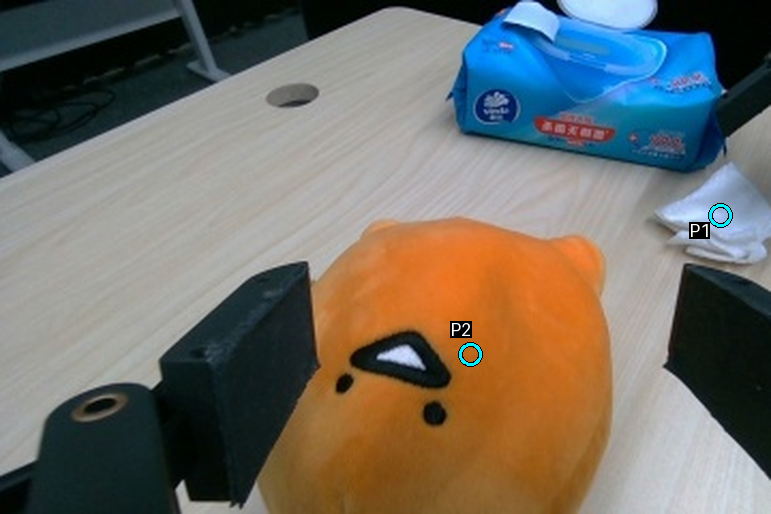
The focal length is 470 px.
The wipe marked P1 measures 5.8cm across.
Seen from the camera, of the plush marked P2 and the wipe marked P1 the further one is the wipe.
